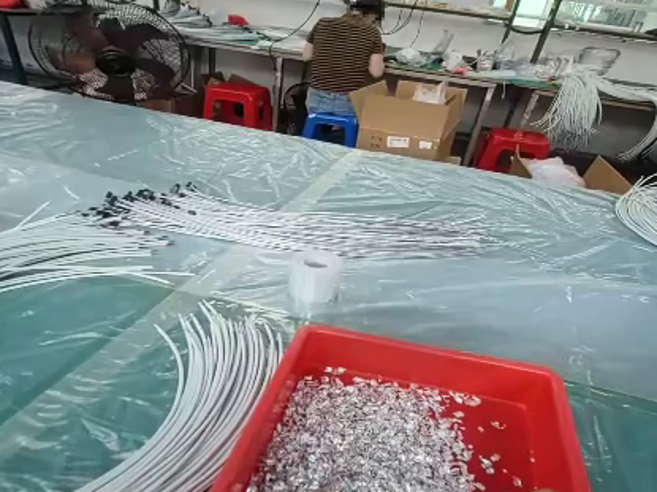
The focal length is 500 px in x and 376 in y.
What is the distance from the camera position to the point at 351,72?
246.1cm

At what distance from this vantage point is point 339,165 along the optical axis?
1067mm

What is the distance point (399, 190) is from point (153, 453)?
0.73 m

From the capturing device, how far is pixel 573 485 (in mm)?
339

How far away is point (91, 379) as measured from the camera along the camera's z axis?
1.545 feet

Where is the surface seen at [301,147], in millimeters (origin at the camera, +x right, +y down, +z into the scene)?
(-58, -300, 1140)

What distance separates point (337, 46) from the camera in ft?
7.73

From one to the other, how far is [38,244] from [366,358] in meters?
0.46

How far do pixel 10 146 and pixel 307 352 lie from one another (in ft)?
2.89

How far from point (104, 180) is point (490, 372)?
0.74m

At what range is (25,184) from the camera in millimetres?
836

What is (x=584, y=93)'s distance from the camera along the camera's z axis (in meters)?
2.40

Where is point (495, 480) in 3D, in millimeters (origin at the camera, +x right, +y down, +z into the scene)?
(136, 251, 392)

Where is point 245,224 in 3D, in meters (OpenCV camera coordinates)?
(-0.127, -0.045, 0.786)

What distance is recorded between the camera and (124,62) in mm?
1452

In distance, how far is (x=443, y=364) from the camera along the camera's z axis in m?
0.48

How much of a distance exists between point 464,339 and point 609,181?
165.2 cm
